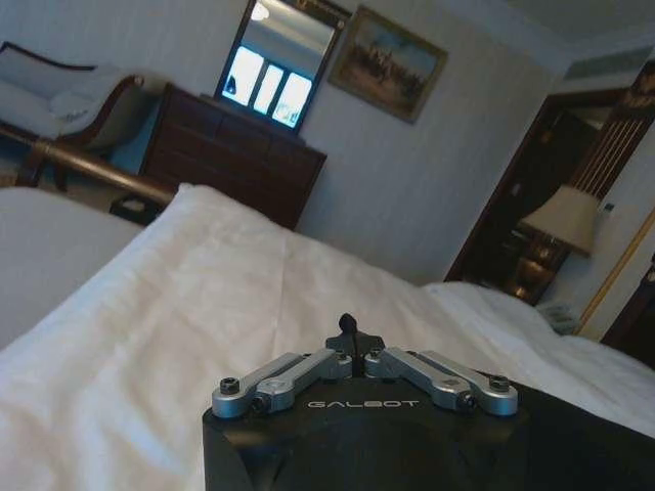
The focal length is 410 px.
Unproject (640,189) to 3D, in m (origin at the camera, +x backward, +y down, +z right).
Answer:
(-2.234, -0.341, 1.724)

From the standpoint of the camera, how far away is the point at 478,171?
138.77 inches

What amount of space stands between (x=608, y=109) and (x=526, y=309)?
6.883 feet

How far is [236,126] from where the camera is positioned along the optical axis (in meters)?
2.712

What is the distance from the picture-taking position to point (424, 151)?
3.413 meters

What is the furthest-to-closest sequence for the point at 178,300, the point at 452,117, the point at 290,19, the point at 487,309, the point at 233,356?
1. the point at 452,117
2. the point at 290,19
3. the point at 487,309
4. the point at 178,300
5. the point at 233,356

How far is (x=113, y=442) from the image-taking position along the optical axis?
1.269ft

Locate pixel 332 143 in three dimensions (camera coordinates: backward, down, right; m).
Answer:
(-3.296, -0.874, 0.017)

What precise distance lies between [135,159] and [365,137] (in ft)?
5.936

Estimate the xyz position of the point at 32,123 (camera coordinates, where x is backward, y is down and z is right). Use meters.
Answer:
(-2.325, -0.742, -1.729)

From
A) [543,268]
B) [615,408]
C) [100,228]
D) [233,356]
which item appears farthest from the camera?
[543,268]

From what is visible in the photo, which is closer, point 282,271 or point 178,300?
point 178,300

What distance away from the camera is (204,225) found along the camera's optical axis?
1.093 metres

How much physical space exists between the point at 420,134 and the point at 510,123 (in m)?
0.797

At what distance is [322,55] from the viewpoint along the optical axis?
3063 mm

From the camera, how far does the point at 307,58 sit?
3.058 meters

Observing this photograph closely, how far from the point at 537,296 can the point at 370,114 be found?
1854mm

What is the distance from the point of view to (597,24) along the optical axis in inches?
112.09

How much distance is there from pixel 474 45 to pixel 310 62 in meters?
1.320

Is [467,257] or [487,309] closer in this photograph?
[487,309]

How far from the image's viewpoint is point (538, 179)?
3.355 meters

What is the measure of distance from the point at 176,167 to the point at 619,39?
321.1 centimetres
